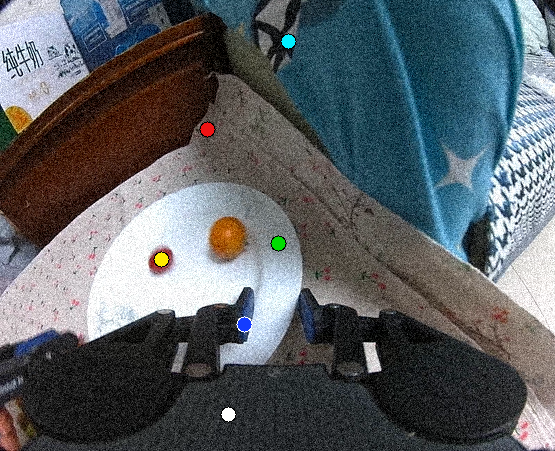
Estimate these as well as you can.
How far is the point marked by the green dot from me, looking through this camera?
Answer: roughly 7.4 inches
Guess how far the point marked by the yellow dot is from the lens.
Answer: roughly 8.0 inches
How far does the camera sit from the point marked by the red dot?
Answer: roughly 12.0 inches
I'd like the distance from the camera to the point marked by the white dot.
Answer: roughly 1.7 inches
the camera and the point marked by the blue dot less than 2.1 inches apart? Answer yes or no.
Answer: no
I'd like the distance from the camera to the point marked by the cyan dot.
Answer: roughly 4.1 inches
